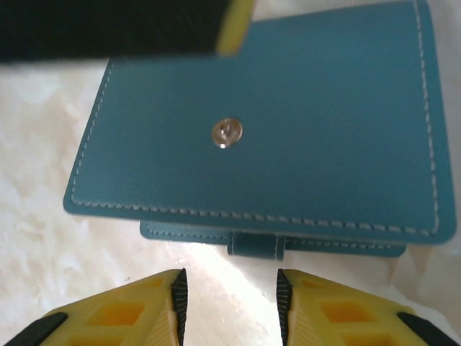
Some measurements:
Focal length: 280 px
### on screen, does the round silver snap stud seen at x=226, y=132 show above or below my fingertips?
above

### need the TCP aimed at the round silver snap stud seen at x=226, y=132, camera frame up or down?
up

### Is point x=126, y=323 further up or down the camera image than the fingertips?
down

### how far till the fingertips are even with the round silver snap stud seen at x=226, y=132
1.0cm

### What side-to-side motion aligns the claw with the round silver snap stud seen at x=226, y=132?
left by 0.2cm

